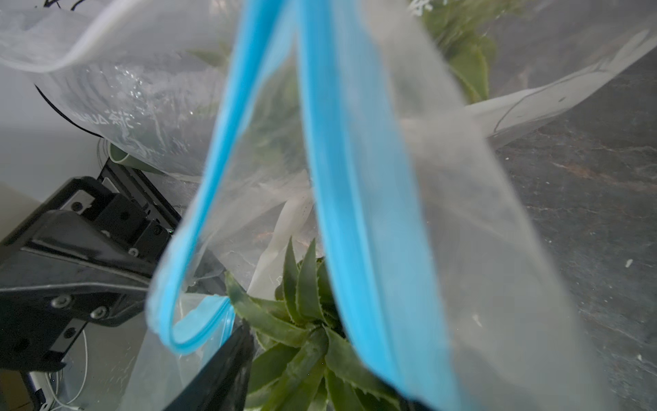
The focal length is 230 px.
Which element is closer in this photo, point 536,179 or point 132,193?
point 536,179

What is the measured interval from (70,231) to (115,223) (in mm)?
48

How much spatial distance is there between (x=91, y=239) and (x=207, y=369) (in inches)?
4.32

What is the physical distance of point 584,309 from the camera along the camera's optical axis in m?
0.24

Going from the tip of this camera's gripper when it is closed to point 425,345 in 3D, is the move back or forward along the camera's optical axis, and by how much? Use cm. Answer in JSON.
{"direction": "back", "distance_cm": 2.3}

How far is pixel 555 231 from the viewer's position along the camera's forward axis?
253 millimetres

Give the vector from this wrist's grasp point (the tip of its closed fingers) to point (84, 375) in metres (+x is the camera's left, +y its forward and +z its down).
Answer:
(0.502, 0.387, 0.286)

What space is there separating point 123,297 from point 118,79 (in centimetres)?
12.5

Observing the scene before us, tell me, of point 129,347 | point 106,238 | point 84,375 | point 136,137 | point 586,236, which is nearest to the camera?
point 106,238

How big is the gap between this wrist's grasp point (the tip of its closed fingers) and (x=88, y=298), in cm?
14.4

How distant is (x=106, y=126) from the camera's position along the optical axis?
164 mm

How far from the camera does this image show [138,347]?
440 millimetres

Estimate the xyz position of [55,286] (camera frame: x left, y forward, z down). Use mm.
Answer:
(130, 111, 37)

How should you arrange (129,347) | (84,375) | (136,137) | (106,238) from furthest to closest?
(84,375) → (129,347) → (136,137) → (106,238)

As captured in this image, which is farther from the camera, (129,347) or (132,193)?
(132,193)

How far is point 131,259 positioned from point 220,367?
3.58 inches

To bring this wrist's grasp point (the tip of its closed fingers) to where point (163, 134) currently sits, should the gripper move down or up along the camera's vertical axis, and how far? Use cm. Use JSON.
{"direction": "up", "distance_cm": 9.6}

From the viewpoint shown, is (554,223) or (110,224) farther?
(554,223)

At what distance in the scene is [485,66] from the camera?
13.3 centimetres

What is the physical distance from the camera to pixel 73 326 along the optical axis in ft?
0.49

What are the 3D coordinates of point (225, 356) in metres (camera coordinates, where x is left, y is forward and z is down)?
(0.031, 0.074, 0.046)

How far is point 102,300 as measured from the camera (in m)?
0.14

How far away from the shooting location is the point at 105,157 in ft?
1.83

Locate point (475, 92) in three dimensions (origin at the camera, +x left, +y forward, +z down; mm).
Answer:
(-92, 137, -63)

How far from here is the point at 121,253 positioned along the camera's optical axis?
12.4cm

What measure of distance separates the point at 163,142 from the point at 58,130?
0.54 metres

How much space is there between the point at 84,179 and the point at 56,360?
0.11 meters
